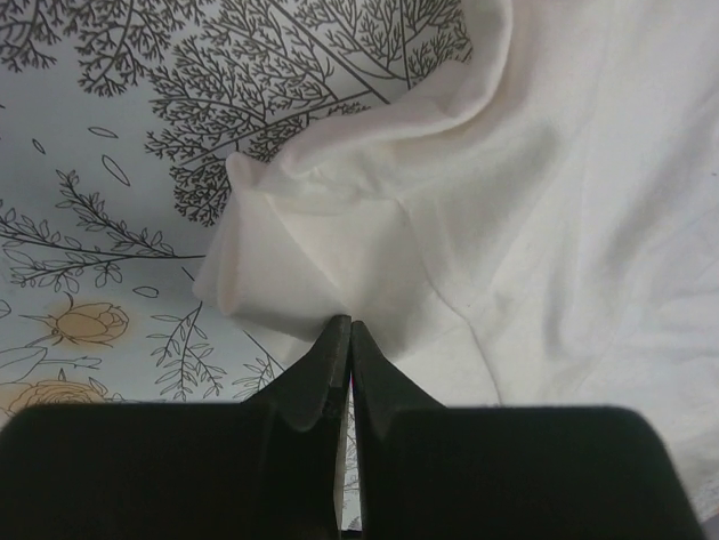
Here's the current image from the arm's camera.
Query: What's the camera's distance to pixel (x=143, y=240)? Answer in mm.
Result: approx. 122 millimeters
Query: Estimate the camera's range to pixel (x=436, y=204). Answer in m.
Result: approx. 0.14 meters
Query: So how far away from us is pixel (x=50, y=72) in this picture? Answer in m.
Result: approx. 0.09 meters
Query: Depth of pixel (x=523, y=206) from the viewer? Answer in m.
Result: approx. 0.14 meters
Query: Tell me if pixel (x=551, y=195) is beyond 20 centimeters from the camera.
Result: no
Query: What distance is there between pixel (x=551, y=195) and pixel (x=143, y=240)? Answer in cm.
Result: approx. 13 centimeters
